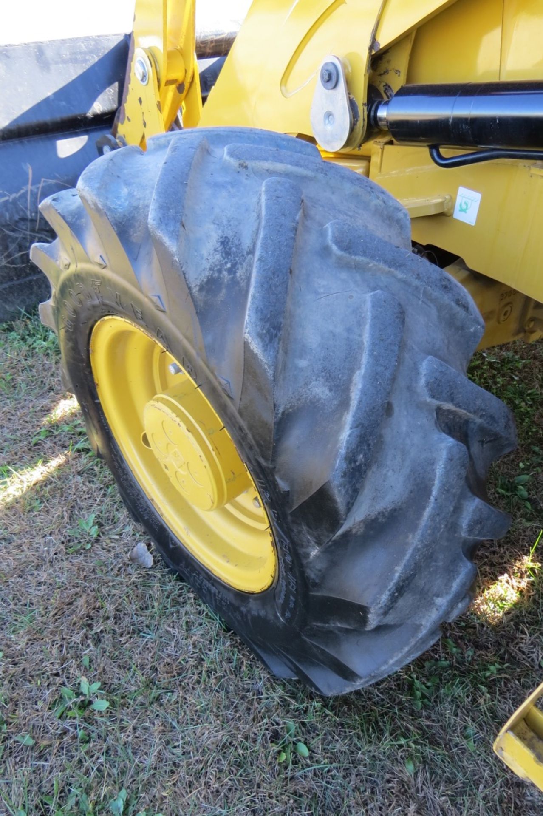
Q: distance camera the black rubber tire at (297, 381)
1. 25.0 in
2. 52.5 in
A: 2
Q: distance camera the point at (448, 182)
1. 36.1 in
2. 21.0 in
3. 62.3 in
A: 3
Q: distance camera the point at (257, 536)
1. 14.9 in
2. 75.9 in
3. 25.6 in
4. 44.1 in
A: 2
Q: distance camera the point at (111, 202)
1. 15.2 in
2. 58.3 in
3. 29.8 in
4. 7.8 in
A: 2
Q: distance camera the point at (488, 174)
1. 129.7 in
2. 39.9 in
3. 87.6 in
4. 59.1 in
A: 4
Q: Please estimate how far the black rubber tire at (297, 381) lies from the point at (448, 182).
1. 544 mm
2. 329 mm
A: 1
